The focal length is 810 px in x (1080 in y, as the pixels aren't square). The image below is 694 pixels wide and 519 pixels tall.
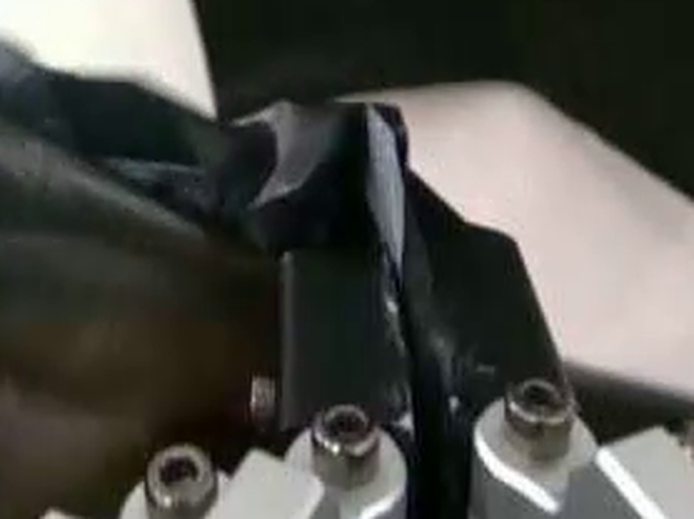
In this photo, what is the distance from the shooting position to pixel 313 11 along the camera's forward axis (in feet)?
1.35

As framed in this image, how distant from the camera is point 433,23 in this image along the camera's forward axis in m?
0.40

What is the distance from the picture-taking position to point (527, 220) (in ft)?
1.52

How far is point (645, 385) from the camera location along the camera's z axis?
0.49m

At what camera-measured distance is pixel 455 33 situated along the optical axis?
1.314 ft

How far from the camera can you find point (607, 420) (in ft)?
1.70

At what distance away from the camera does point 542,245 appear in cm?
46.9

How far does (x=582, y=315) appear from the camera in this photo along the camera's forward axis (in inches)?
19.05

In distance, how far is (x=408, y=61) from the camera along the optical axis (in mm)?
419
